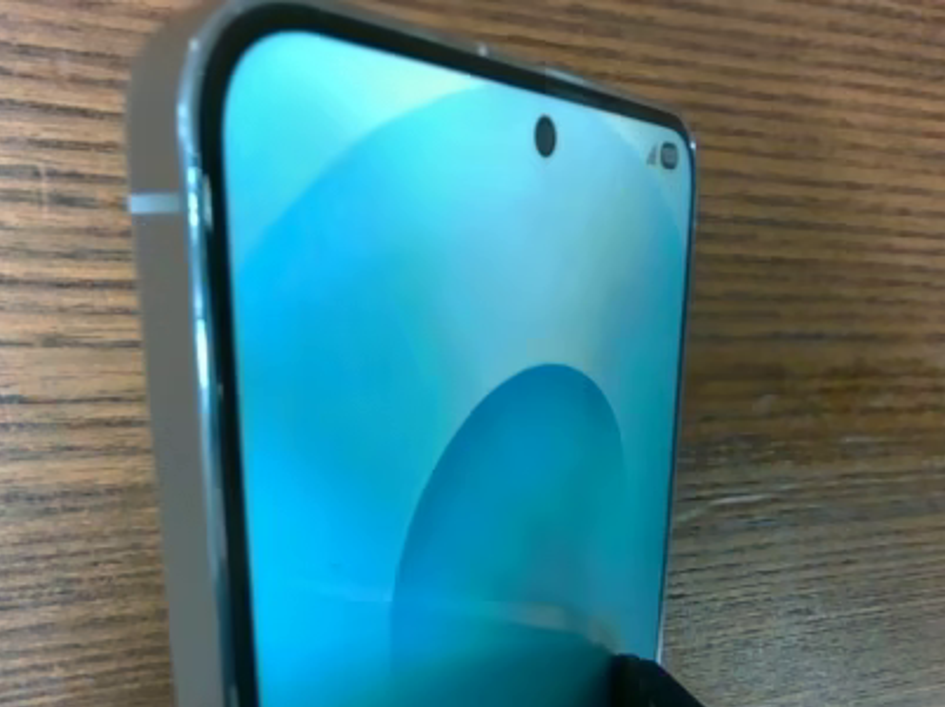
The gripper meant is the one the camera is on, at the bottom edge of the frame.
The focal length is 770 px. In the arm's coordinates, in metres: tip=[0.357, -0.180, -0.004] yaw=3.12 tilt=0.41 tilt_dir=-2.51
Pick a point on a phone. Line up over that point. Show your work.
Phone: pixel (414, 200)
Going straight down, the gripper lands at: (465, 694)
Error right in the image ≈ -0.011 m
Error up in the image ≈ 0.058 m
Image right, in the arm's axes = (cos(yaw), sin(yaw)) = (cos(3.12), sin(3.12)) = (-1.000, 0.022)
Image up, in the arm's axes = (-sin(yaw), cos(yaw)) = (-0.022, -1.000)
Move = error right × image right + error up × image up = -0.011 × (-1.000, 0.022) + 0.058 × (-0.022, -1.000) = (0.010, -0.058) m
New position = tip + move = (0.357, -0.180) + (0.010, -0.058) = (0.367, -0.238) m
Length of the move = √(0.010² + (-0.058)²) = 0.059 m
Lined up before moving (within 0.02 m)? 0.059 ≥ 0.02, so no
